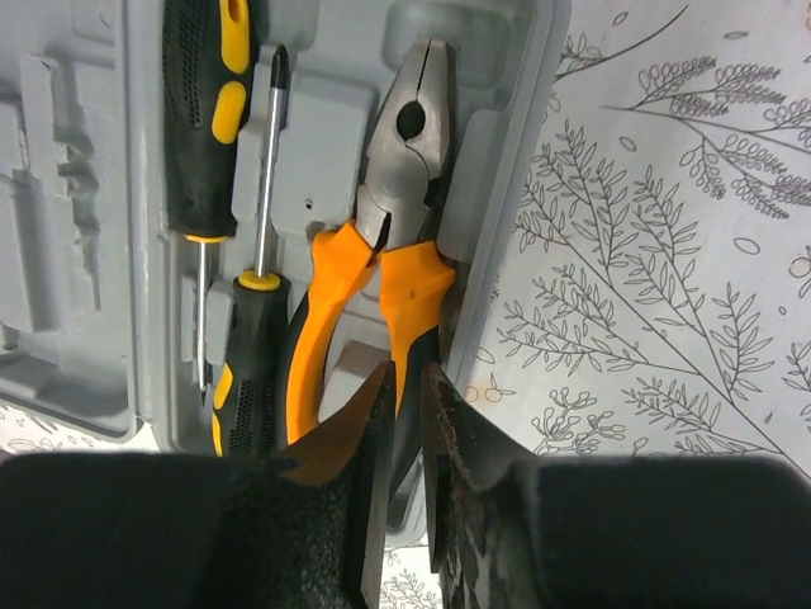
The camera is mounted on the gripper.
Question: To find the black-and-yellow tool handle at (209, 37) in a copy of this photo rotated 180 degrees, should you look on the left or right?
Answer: right

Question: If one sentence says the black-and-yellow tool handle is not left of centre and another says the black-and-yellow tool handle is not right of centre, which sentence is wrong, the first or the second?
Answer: the first

